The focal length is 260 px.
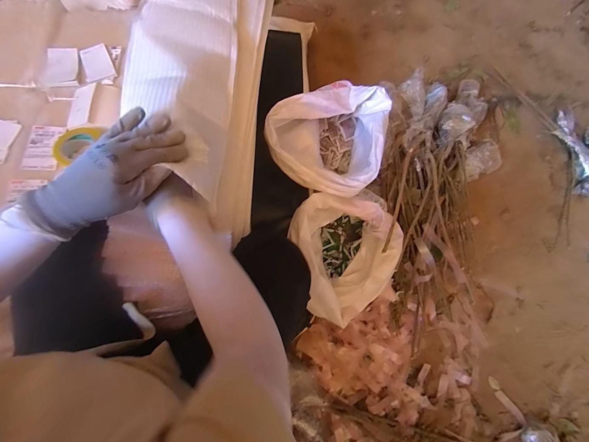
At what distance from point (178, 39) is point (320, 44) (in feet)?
2.562

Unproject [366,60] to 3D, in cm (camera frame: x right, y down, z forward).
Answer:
(30.3, -67.4, 109.1)

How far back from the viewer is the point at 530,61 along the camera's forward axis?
43.17 inches

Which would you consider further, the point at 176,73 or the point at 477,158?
the point at 477,158

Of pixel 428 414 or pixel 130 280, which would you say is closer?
pixel 130 280

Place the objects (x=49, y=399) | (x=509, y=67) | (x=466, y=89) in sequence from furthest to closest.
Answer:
(x=509, y=67) > (x=466, y=89) > (x=49, y=399)

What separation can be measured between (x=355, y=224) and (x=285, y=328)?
1.230ft

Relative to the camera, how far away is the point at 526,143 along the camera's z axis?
976 millimetres

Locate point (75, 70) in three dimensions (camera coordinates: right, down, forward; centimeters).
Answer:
(-61.4, -42.2, 72.7)

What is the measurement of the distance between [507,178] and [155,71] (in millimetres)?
1133

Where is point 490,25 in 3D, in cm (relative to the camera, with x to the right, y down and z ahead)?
(87.0, -86.8, 115.4)

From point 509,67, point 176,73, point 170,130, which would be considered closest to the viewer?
point 170,130

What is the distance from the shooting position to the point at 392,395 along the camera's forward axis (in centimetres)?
69.1

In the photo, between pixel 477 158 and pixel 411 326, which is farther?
pixel 477 158

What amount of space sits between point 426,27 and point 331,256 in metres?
1.141

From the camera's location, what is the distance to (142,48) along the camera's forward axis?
431mm

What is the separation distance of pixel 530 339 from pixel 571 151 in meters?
0.702

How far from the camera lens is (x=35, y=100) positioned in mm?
708

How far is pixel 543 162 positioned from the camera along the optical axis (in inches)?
37.65

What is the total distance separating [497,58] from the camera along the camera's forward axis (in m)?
1.093

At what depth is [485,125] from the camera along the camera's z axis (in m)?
0.964

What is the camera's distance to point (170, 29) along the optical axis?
0.474 meters

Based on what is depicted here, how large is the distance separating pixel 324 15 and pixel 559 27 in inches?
41.43
